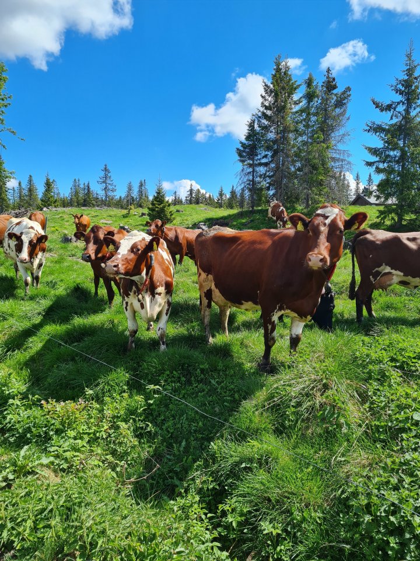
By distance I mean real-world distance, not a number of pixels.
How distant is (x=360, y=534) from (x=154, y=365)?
329 cm

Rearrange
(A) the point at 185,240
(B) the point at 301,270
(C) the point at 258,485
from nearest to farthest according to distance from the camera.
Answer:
(C) the point at 258,485 → (B) the point at 301,270 → (A) the point at 185,240

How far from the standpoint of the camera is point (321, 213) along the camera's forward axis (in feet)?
13.0

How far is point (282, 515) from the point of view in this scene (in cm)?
252

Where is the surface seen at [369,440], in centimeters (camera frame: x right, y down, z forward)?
(167, 168, 300)

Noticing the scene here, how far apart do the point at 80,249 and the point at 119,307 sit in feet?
24.8

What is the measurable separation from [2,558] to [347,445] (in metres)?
3.17

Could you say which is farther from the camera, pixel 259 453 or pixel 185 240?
pixel 185 240

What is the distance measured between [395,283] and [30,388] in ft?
27.7

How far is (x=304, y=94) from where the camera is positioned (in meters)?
25.7

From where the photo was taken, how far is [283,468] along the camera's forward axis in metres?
2.86

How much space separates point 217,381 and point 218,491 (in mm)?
1609

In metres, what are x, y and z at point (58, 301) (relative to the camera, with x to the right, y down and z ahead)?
(-3.95, 0.54, 7.48)

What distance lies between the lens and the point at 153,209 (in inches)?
1097

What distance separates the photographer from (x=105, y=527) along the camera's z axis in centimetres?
237

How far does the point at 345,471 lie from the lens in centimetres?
266

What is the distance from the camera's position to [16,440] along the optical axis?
3443mm

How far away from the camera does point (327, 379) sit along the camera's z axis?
364 cm

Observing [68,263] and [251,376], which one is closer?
[251,376]

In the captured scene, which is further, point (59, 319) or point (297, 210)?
point (297, 210)

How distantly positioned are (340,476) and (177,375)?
261 cm

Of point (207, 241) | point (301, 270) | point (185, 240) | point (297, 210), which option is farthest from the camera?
point (297, 210)

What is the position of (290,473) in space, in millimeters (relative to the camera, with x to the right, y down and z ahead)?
(791, 1881, 2801)
